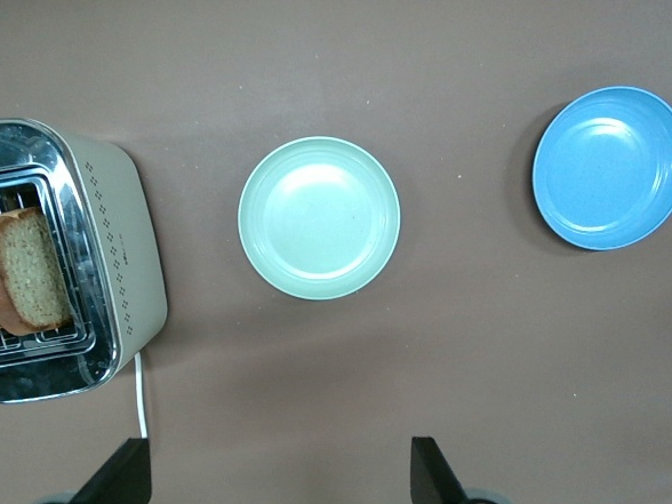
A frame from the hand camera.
Laying a cloth over one half of the frame, left or right, which half leaves the toaster uncovered?
a) left
b) right
b
If the toaster slid sideways at a constant speed, which way, right or left, would get it out of the photo sooner?
a) left
b) right
a
